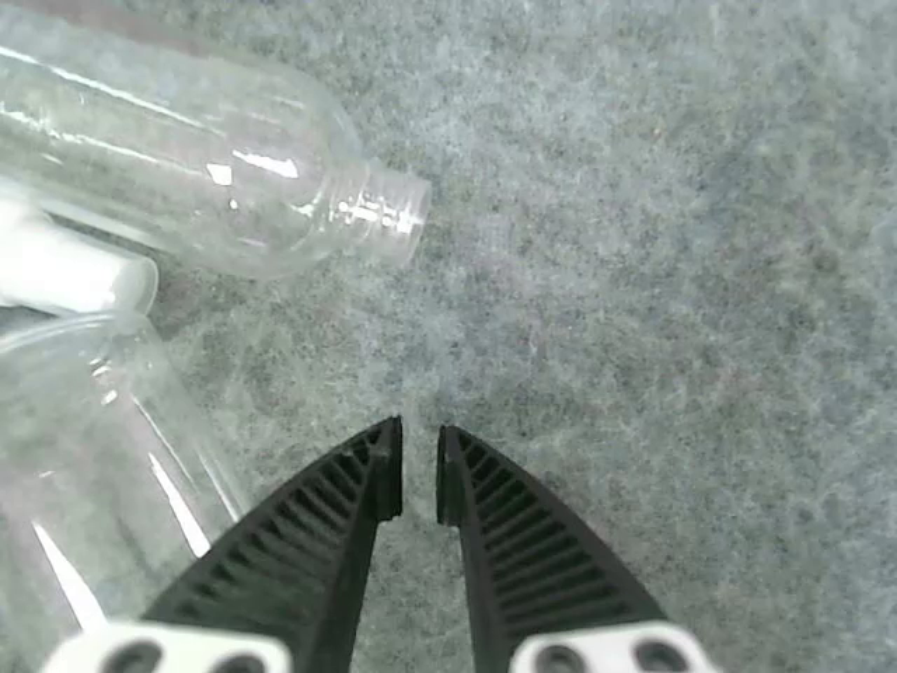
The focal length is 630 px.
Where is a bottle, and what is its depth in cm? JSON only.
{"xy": [170, 143], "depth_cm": 14.3}
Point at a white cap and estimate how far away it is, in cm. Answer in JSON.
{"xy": [60, 272], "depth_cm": 12.6}
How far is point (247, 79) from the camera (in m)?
0.151
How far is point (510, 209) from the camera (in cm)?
15.2
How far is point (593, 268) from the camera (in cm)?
15.1
